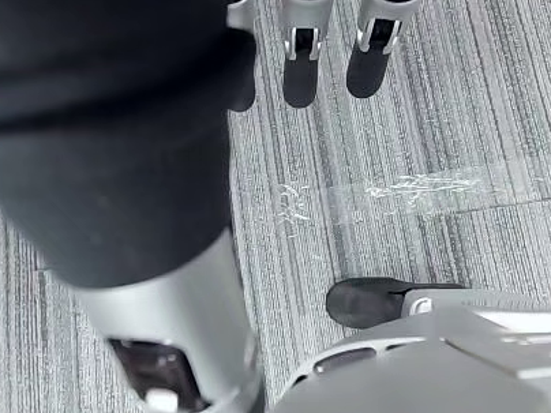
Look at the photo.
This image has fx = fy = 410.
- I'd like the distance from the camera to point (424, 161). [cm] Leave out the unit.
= 58.0
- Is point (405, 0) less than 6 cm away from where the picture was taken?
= no
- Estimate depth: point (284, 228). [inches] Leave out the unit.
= 24.0
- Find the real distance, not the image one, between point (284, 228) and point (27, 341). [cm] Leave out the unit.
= 47.2
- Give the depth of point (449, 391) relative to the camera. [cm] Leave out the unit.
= 9.0
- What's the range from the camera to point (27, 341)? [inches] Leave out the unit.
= 26.7
